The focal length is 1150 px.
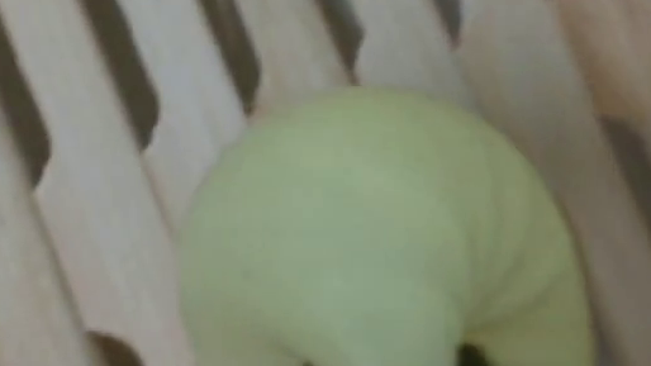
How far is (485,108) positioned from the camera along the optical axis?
15.0 cm

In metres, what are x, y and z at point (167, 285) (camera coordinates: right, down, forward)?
(-0.020, 0.013, 0.147)

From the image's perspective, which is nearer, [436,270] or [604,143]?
[436,270]

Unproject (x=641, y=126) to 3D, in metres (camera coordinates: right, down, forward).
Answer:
(0.042, -0.008, 0.150)

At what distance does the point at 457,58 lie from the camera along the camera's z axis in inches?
5.91

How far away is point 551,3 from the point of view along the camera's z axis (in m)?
0.15

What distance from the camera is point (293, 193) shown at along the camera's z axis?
0.365 feet

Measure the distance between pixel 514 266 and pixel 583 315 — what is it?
0.01 m

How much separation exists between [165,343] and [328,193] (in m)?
0.05

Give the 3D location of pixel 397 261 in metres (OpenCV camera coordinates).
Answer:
(0.006, 0.007, 0.104)

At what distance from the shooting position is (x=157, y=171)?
0.484 ft

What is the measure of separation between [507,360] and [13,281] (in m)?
0.07

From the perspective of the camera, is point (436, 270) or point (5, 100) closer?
point (436, 270)

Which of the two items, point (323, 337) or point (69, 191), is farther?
point (69, 191)

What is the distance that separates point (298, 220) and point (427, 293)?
0.049 ft

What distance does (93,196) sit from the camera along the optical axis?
0.15 m

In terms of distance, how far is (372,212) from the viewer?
0.11 metres

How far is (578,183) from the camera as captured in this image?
149mm

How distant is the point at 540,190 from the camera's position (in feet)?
0.39

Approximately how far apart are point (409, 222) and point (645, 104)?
2.27 inches

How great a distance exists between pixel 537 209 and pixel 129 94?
2.38 inches
